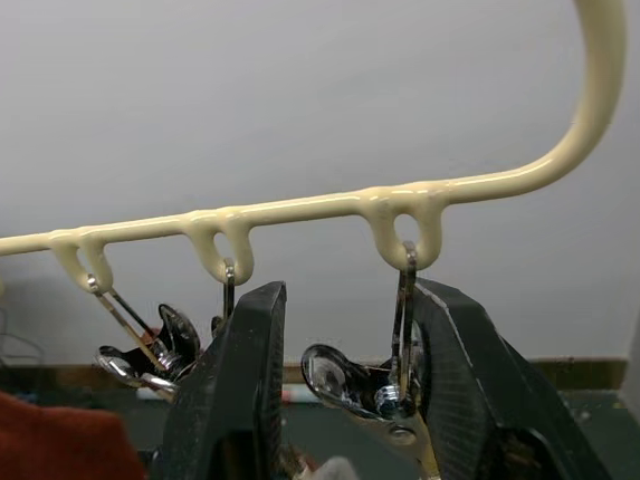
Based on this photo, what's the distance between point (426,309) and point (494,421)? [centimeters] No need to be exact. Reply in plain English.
They're about 3cm apart.
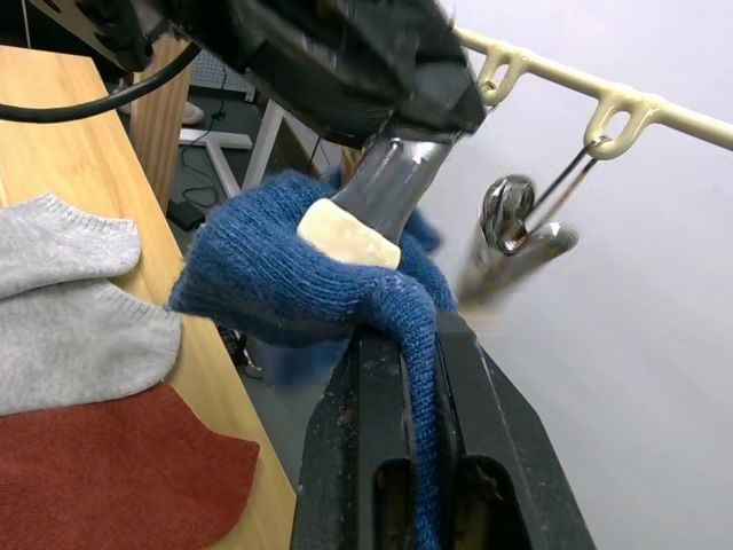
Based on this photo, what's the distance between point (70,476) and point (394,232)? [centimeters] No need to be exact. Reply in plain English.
They're about 21cm apart.
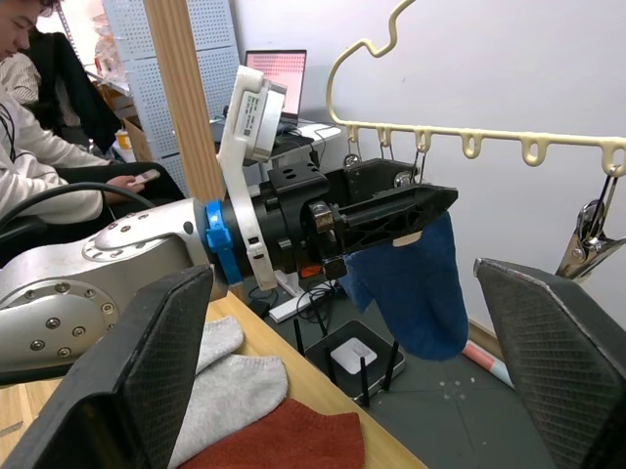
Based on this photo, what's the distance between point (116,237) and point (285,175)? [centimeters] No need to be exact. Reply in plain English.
They're about 10cm apart.
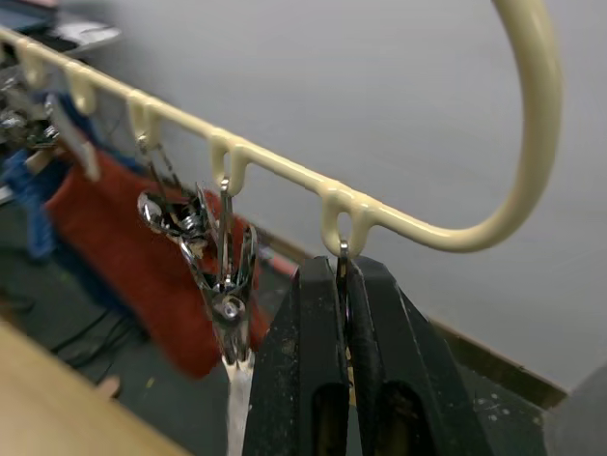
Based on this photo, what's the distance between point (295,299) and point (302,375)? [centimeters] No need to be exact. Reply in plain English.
They're about 2cm apart.
